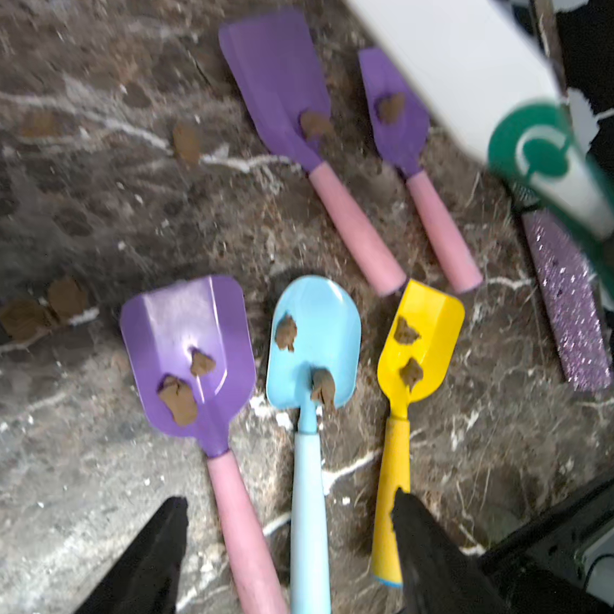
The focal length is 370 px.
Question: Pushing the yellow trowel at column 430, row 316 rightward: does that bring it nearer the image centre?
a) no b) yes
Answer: a

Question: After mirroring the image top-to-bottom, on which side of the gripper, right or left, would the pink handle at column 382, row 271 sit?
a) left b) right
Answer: b

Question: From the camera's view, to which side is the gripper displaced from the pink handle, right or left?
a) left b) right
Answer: a

